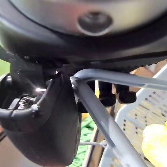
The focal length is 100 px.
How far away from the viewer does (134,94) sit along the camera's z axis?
11.2 cm

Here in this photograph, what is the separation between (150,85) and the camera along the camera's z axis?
99 mm

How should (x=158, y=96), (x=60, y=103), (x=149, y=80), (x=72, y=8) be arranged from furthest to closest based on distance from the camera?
(x=158, y=96) → (x=149, y=80) → (x=60, y=103) → (x=72, y=8)

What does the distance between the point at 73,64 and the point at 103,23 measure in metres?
0.029

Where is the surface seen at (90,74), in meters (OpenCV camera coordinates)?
(0.006, -0.007, 0.082)

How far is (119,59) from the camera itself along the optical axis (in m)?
0.062

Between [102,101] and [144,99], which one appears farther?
[144,99]

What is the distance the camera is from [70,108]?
72 millimetres

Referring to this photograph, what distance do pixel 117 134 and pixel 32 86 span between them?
60 mm

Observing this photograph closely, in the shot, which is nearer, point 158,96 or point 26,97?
point 26,97

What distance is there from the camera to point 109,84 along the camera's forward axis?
115 millimetres

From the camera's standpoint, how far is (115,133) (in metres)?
0.068

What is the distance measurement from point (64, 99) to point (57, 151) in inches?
1.19

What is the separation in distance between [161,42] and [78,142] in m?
0.093

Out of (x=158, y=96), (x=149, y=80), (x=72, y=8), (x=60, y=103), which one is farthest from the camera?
(x=158, y=96)

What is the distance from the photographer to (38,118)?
45mm

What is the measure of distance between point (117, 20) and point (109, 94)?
3.42 inches

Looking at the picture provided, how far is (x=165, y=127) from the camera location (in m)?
0.231

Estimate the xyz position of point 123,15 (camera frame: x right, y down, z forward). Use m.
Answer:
(0.016, -0.027, 0.042)

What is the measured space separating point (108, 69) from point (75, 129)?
52 mm

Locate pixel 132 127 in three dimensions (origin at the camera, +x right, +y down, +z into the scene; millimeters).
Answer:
(131, 119, 278)

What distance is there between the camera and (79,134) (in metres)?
0.090
